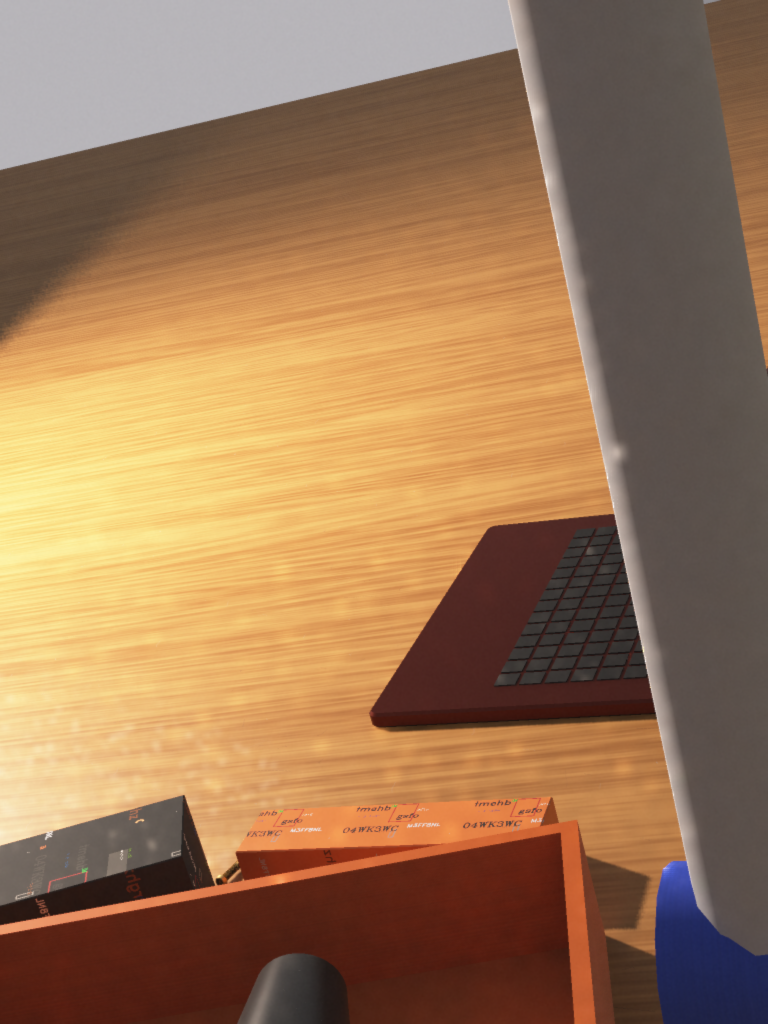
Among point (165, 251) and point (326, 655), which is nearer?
point (326, 655)

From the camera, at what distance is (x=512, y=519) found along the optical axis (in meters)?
1.487

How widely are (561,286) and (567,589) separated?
999 mm

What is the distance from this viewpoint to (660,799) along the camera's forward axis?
3.301ft

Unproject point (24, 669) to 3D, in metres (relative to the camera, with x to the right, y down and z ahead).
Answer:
(-0.317, 0.139, 1.450)

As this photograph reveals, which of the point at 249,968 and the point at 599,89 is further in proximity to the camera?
the point at 249,968

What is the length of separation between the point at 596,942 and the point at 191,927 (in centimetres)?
22.6

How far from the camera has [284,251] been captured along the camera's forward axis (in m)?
2.933

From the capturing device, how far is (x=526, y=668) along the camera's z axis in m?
1.185

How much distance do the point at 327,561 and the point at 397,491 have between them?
6.15 inches

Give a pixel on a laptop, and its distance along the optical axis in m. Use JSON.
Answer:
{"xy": [527, 634], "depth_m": 1.233}

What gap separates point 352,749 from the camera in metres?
1.163

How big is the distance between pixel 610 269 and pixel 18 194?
4505mm

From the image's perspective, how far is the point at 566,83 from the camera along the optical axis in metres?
0.441

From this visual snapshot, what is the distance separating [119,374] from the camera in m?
2.384

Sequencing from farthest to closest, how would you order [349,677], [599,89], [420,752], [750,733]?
[349,677] → [420,752] → [750,733] → [599,89]

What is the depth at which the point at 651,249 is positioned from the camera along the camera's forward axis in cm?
44.9

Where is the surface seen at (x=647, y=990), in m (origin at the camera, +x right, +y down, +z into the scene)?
(0.136, 0.246, 0.846)
